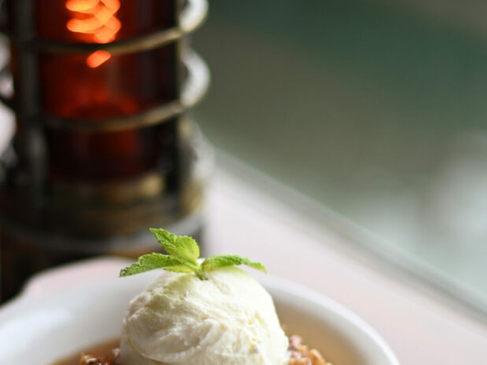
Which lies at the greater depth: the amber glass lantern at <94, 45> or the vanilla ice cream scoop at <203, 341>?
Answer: the amber glass lantern
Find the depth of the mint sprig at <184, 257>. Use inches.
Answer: roughly 24.0in
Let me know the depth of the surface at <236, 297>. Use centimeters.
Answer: roughly 60.4cm
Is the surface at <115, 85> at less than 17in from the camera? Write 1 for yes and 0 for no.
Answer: 0
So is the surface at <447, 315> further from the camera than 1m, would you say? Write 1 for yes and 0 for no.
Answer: 0
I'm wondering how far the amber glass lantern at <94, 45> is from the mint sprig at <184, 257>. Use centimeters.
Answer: roughly 11.3cm
